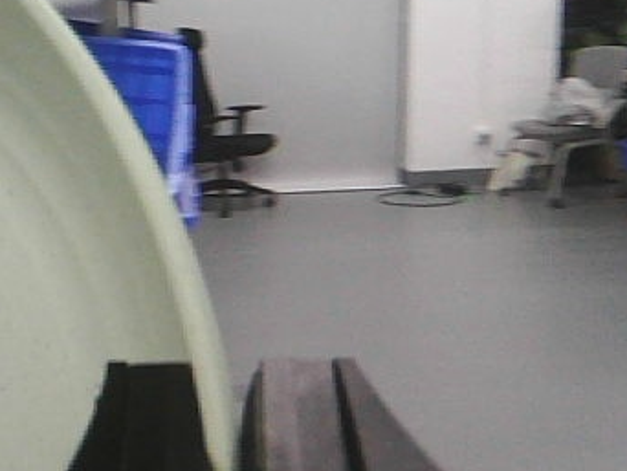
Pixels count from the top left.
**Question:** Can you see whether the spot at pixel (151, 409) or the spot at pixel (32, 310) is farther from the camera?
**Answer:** spot at pixel (32, 310)

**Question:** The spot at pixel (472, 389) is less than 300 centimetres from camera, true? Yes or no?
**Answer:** yes

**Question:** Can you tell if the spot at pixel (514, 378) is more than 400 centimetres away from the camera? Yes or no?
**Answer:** no

